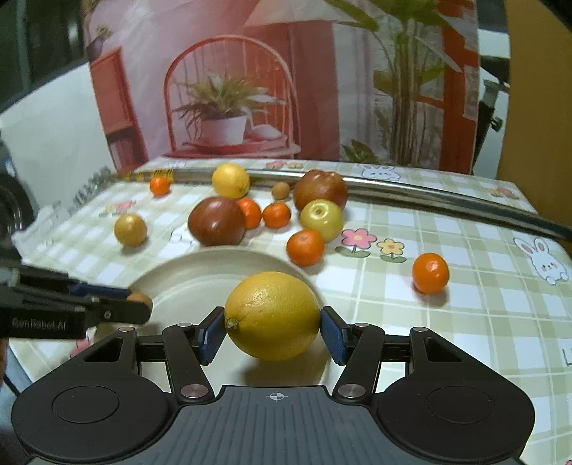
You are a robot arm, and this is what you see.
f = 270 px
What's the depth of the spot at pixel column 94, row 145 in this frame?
About 1079 millimeters.
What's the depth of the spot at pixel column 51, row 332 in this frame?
About 111 millimeters.
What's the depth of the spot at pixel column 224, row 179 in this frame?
About 374 millimeters.
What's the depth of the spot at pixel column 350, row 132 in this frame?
About 636 millimeters.
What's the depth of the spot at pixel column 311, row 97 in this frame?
About 605 millimeters.
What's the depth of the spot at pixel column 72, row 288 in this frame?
About 169 millimeters.
